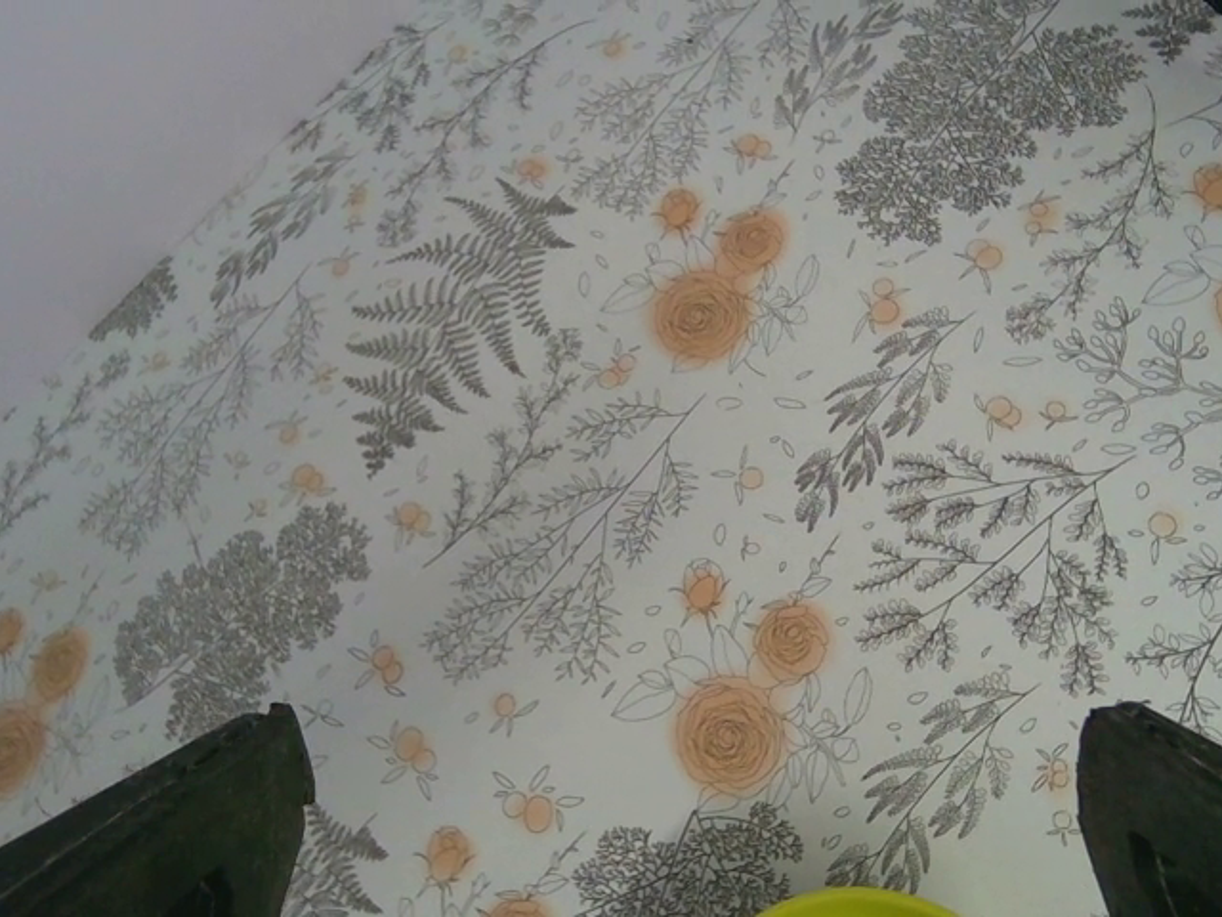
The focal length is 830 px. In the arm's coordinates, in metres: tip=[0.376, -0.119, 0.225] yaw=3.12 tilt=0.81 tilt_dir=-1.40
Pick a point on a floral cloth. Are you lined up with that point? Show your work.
Floral cloth: pixel (789, 390)
Where the gripper would land if it went straight down: (813, 758)
Offset right in the picture ≈ -0.001 m
Offset up in the picture ≈ 0.142 m
Picture right, in the arm's axes = (cos(yaw), sin(yaw)) = (cos(3.12), sin(3.12)) = (-1.000, 0.022)
Picture up, in the arm's axes = (-sin(yaw), cos(yaw)) = (-0.022, -1.000)
Move = offset right * picture right + offset up * picture up = -0.001 * (-1.000, 0.022) + 0.142 * (-0.022, -1.000) = (-0.002, -0.142) m
Goal = tip + move = (0.376, -0.119) + (-0.002, -0.142) = (0.374, -0.261) m
Distance to move = sqrt((-0.002)^2 + (-0.142)^2) = 0.142 m
Lined up (within 0.02 m)? 0.142 >= 0.02, so no
